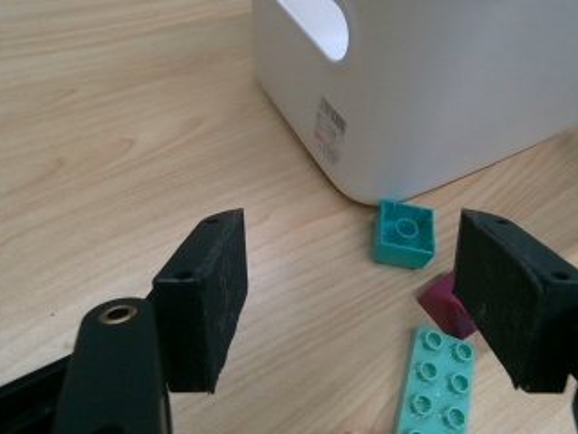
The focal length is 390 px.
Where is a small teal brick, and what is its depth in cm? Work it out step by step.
Pixel: (432, 411)
Edges: (404, 378), (470, 388)
Apparent span = sqrt((470 - 404)^2 + (388 - 378)^2) = 67 px
True span ≈ 3.2 cm
Distance = focal length * true span / apparent span = 390 * 3.2 / 67 = 18.6 cm
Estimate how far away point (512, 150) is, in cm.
28.2
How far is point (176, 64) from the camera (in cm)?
30.5
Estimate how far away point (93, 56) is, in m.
0.296
